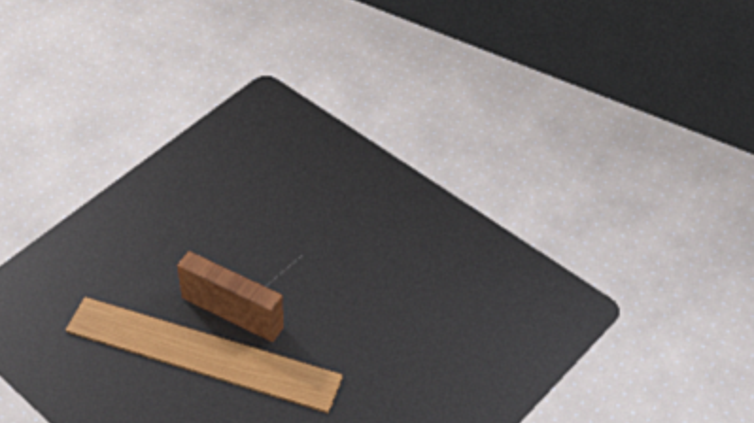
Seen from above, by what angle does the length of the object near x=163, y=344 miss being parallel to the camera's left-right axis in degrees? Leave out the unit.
18
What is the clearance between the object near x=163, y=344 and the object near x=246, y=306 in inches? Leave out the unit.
0.4
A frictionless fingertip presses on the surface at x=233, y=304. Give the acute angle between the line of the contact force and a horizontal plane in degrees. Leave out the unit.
0
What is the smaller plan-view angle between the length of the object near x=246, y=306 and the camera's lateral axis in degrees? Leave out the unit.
28
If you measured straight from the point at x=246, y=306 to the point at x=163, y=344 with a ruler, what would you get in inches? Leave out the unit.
2.7
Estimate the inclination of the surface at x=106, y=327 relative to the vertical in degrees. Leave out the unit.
90
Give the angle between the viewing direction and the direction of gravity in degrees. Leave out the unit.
40
